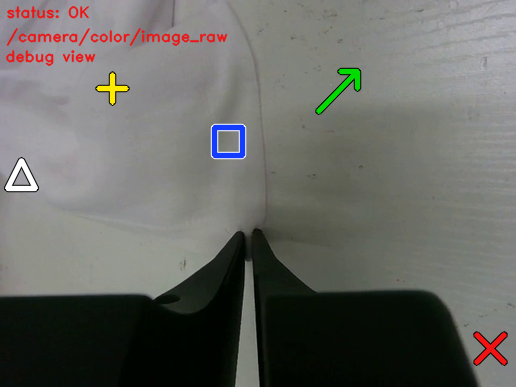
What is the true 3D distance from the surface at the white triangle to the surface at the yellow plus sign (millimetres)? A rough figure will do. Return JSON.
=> {"value_mm": 97}
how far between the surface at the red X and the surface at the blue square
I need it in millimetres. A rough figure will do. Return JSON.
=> {"value_mm": 129}
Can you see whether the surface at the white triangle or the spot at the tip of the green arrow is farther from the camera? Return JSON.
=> {"value": "surface at the white triangle"}
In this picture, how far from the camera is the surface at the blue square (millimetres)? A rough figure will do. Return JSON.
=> {"value_mm": 141}
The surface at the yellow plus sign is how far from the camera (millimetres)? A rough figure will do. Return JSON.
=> {"value_mm": 156}
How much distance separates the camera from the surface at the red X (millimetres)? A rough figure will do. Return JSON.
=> {"value_mm": 115}
